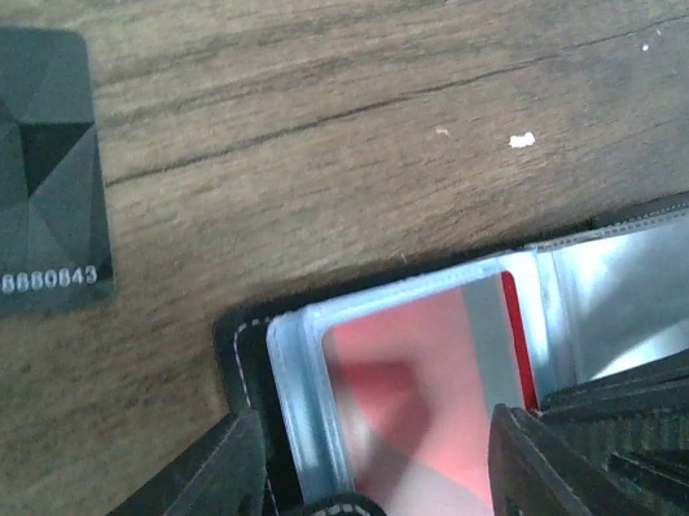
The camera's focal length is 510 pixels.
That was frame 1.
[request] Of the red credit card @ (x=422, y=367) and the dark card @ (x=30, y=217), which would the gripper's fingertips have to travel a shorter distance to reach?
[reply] red credit card
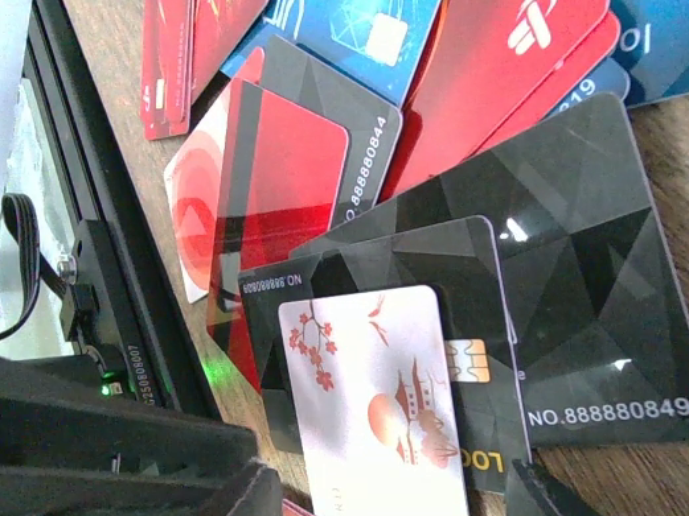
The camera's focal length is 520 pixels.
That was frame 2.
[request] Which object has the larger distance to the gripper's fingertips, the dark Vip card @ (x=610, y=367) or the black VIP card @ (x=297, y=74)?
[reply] black VIP card
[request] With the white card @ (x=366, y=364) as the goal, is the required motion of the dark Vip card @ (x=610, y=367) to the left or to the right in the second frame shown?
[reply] left
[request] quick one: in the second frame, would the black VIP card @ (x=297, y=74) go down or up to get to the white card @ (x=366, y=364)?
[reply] down
